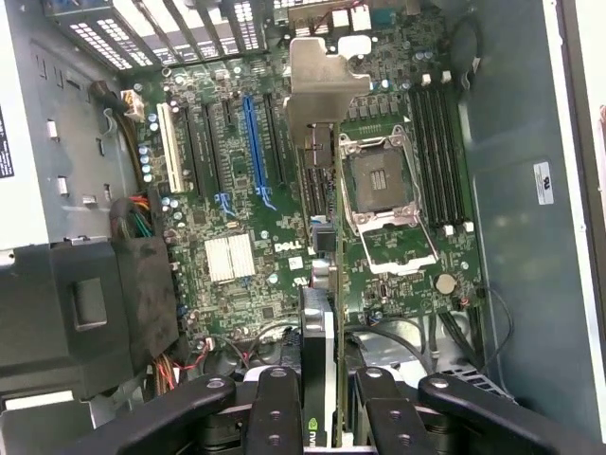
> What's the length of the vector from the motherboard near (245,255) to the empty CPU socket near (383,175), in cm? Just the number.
15.8
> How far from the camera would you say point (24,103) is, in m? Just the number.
0.227
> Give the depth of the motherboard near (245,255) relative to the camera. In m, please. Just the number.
0.366
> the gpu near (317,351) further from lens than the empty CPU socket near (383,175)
No.
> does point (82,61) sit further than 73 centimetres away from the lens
No.
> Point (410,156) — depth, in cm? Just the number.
37.3
